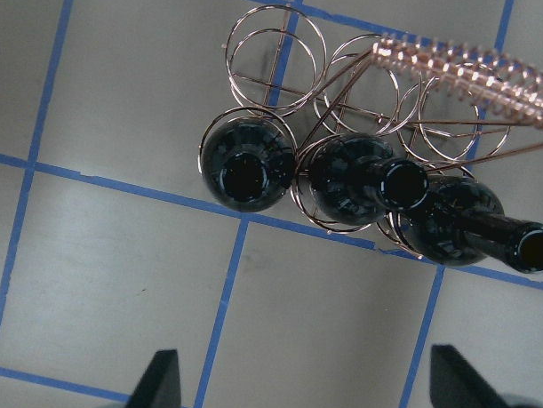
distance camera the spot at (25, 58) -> Close to 45.0cm.
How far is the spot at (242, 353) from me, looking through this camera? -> About 48.2cm from the camera.
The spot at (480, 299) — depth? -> Close to 49.1cm.
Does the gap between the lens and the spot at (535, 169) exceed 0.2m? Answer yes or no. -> Yes.
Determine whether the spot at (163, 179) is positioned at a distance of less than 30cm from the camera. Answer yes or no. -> No.
